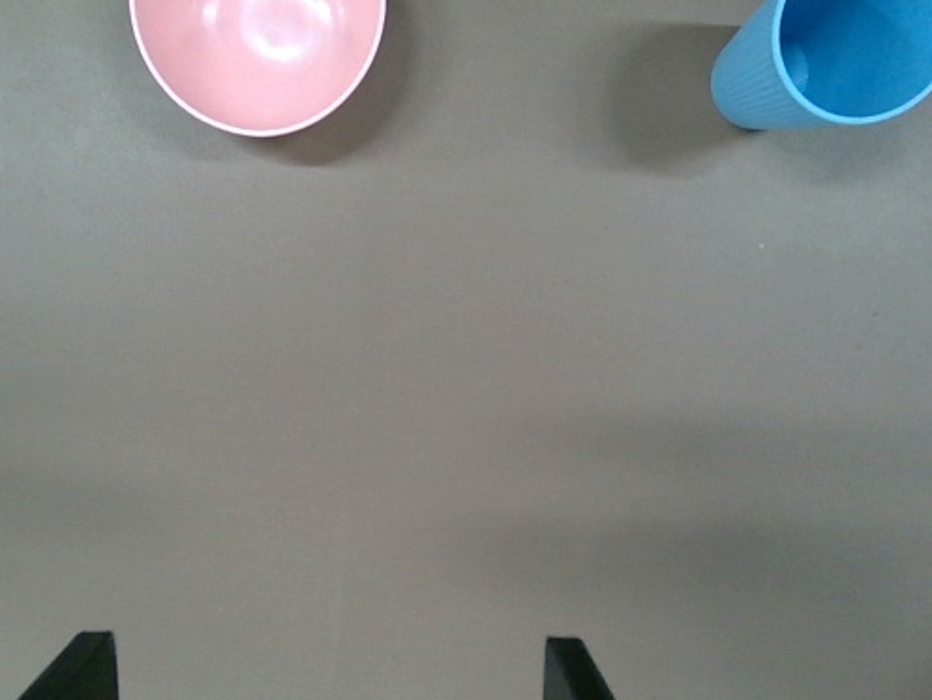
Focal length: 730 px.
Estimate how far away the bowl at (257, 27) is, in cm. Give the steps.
Real size ≈ 13.2 cm
Edge pixels: (135, 35), (379, 35)
Size in pixels = 379 − 135 = 244 px
Depth = focal length × real size / size in pixels = 730 × 13.2 / 244 = 39.5 cm
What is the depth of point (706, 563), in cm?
47.8
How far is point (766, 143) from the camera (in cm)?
42.7
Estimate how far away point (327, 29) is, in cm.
42.0
